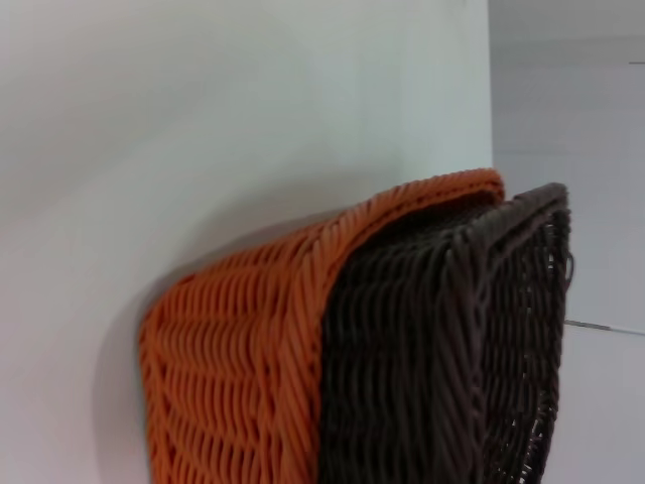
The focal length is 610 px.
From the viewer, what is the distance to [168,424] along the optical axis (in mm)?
242

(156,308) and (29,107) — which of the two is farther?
(156,308)

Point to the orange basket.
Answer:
(233,353)

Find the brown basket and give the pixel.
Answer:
(433,344)

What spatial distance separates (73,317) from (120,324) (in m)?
0.023

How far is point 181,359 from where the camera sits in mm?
233

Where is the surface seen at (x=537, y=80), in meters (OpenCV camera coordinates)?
(0.263, -0.207, 0.778)

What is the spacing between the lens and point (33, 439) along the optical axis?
215 millimetres

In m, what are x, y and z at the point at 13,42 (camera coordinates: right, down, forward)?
(-0.098, -0.062, 0.191)

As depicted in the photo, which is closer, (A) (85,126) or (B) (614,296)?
(A) (85,126)

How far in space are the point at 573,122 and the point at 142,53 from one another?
65.1cm

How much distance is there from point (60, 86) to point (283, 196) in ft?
0.489

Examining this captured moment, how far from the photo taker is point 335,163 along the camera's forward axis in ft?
1.275

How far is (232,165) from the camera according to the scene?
0.296 m

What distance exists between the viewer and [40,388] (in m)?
0.215

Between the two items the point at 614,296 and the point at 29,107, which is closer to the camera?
the point at 29,107

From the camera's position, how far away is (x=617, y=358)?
26.31 inches

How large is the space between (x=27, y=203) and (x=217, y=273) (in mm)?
69

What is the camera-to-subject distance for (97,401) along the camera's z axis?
0.238 meters
